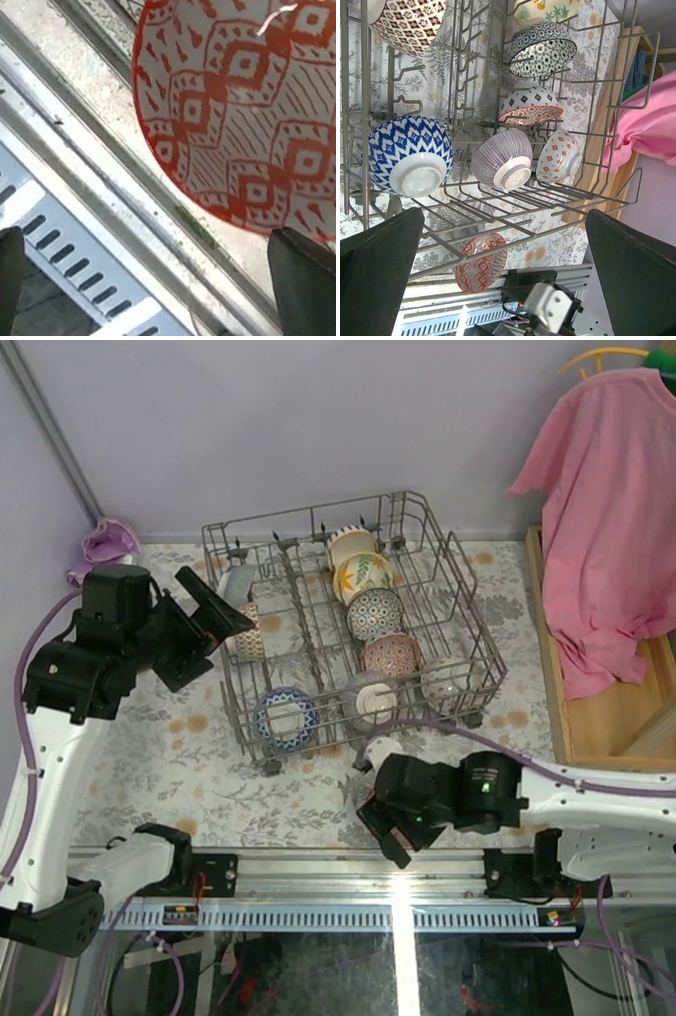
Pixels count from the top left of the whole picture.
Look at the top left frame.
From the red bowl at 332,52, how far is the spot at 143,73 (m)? Roughly 0.082 metres
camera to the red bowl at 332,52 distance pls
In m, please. Roughly 0.209 metres
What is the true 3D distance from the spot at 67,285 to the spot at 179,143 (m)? Roughly 0.133 metres
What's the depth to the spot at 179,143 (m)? Roughly 0.193 metres
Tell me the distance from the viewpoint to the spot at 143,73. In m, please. Roughly 0.176 metres
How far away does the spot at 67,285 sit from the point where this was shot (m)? Roughly 0.287 metres
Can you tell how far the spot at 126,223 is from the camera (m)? Roughly 0.266 metres
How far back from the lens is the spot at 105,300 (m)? Roughly 0.287 metres
